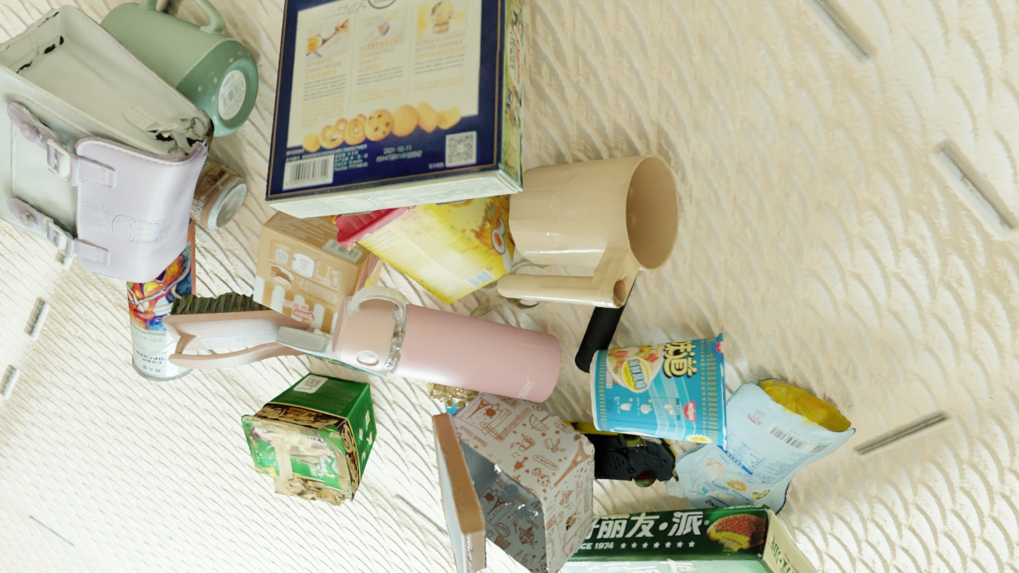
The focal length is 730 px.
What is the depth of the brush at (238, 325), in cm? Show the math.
Edges: (170, 334), (307, 324)
Physical size across the view ~ 14.2 cm
Apparent size = sqrt((307 - 170)**2 + (334 - 324)**2) = 137 px
Depth = focal length * physical size / apparent size = 730 * 14.2 / 137 = 75.7 cm
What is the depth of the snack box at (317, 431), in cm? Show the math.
Edges: (242, 428), (376, 428)
Physical size across the view ~ 14.7 cm
Apparent size = 376 - 242 = 134 px
Depth = focal length * physical size / apparent size = 730 * 14.7 / 134 = 80.1 cm
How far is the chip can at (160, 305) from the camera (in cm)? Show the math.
Edges: (188, 227), (188, 371)
Physical size across the view ~ 15.3 cm
Apparent size = 371 - 227 = 144 px
Depth = focal length * physical size / apparent size = 730 * 15.3 / 144 = 77.6 cm
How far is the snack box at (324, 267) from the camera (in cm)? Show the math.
Edges: (261, 229), (376, 283)
Physical size across the view ~ 11.9 cm
Apparent size = sqrt((376 - 261)**2 + (283 - 229)**2) = 127 px
Depth = focal length * physical size / apparent size = 730 * 11.9 / 127 = 68.4 cm
